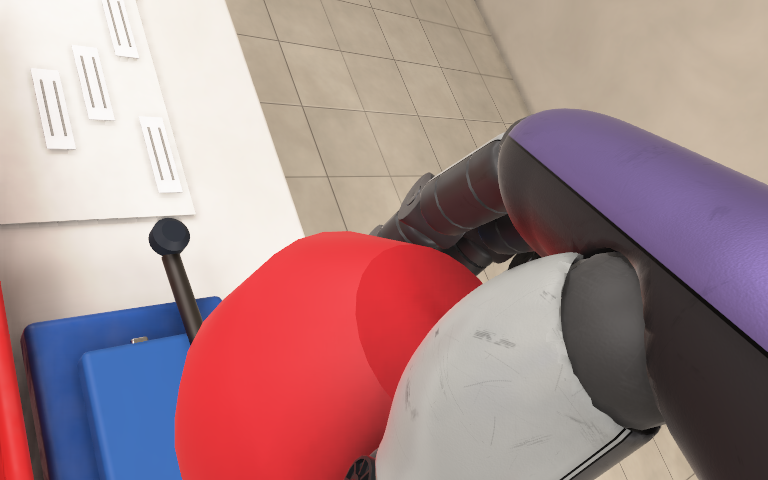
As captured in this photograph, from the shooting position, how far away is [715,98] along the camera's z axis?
2484 millimetres

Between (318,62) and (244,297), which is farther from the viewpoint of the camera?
(318,62)

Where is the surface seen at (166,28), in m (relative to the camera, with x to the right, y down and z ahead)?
(-0.366, -0.356, 0.999)

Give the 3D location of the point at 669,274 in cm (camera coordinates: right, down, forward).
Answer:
(5.4, 0.6, 11.2)

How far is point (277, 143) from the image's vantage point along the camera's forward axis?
6.692ft

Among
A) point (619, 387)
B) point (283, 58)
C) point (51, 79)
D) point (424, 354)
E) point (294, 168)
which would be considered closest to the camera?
point (619, 387)

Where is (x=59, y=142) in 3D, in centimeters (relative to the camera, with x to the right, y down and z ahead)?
(-43.2, -13.0, 79.0)

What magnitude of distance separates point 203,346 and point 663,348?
18.0cm

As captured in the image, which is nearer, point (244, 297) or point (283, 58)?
point (244, 297)

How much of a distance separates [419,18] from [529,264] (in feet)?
9.950

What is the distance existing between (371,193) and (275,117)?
437 mm

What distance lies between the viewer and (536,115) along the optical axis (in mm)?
200

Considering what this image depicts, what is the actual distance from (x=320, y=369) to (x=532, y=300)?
0.092m

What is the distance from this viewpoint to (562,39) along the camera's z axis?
299.5cm

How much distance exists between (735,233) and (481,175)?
12.9cm

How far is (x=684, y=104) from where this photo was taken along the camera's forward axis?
2578mm

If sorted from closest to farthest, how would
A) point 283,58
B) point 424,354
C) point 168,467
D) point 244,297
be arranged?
point 424,354 → point 244,297 → point 168,467 → point 283,58

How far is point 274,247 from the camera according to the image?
92.6 cm

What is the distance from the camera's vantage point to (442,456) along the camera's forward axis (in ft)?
0.455

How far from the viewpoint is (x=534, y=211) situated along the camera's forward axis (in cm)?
17.0

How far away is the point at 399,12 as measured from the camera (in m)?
2.876

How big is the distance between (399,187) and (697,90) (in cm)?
137.0

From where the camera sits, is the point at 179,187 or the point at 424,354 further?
the point at 179,187
